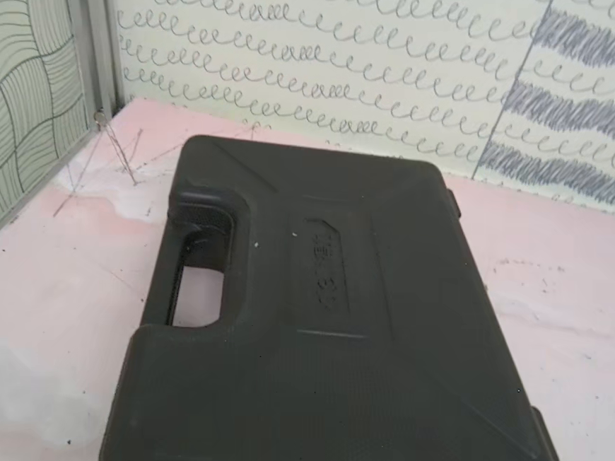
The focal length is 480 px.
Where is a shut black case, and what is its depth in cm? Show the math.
Position in the image: (307, 349)
Edge pixels: (133, 334), (513, 360)
Size in the image = sqrt((513 - 133)^2 + (360 - 334)^2) = 381 px
Actual size: about 17.6 cm
Distance = focal length * actual size / size in the image = 480 * 17.6 / 381 = 22.2 cm
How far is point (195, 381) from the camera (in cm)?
19.8
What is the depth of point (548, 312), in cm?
34.2
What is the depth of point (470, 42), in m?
0.404
